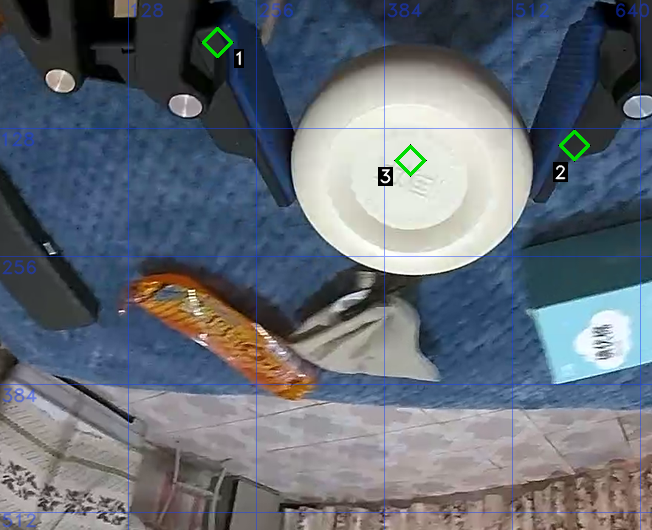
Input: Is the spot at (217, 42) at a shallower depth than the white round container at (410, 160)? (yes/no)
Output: yes
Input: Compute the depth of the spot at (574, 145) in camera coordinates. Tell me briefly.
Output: It's 8.3 cm away.
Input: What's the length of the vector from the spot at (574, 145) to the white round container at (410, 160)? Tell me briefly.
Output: Approximately 3.6 cm.
